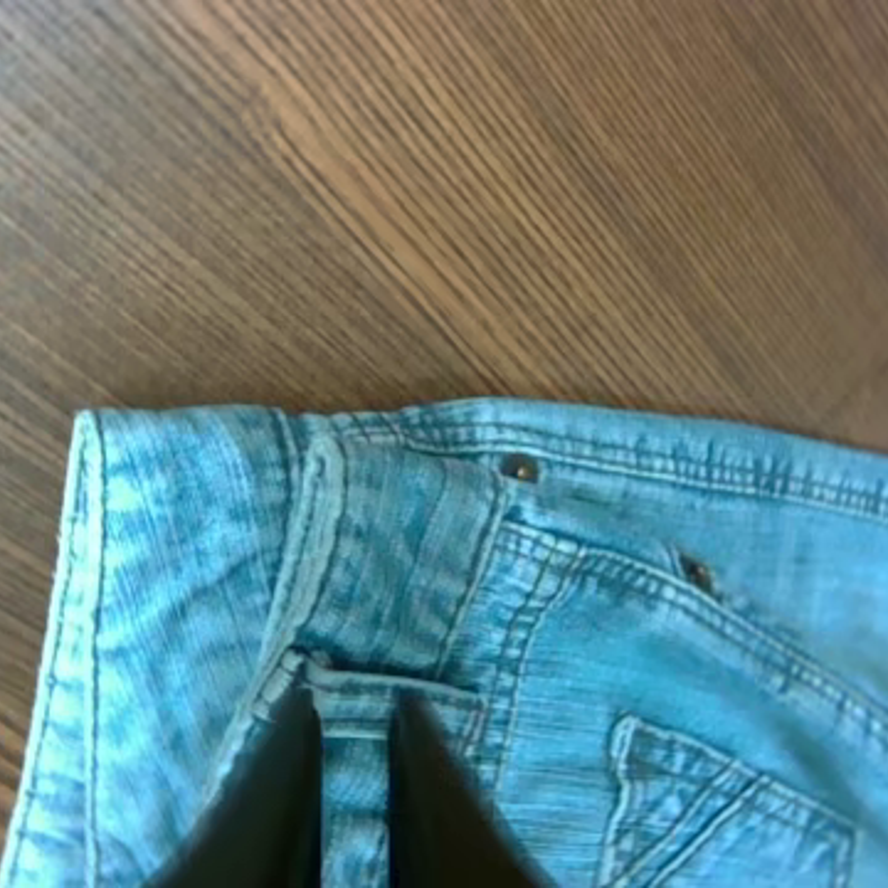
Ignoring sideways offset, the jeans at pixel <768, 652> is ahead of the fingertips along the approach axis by 10.2cm.
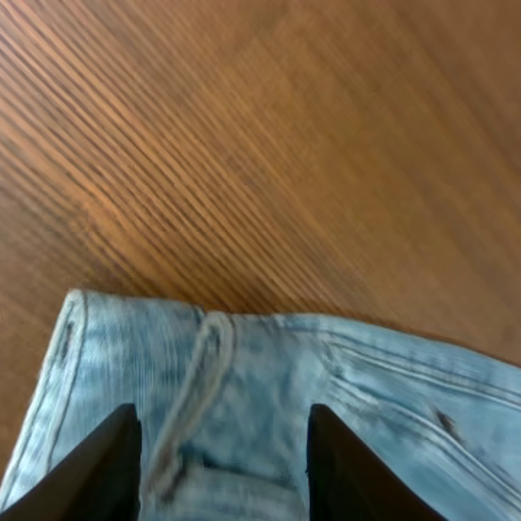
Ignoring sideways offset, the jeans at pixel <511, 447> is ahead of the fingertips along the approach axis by 8.6cm.
